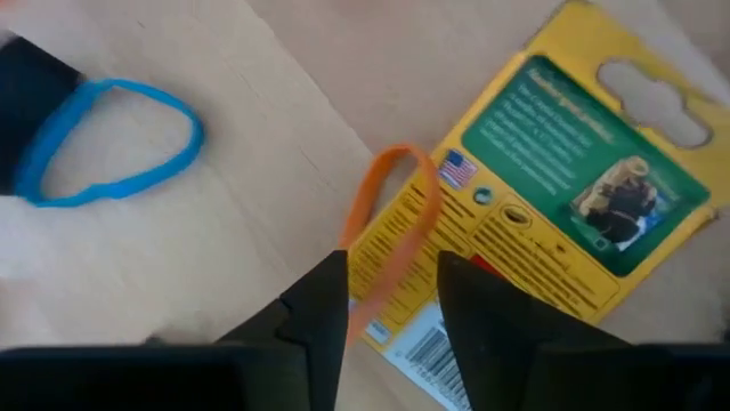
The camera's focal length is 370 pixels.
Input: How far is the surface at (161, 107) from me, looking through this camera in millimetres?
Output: 131
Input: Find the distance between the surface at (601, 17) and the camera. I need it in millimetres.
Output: 99
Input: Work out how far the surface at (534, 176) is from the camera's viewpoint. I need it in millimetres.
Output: 108
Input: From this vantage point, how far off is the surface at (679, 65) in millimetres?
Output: 110
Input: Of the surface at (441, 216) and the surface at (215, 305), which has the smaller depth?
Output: surface at (441, 216)
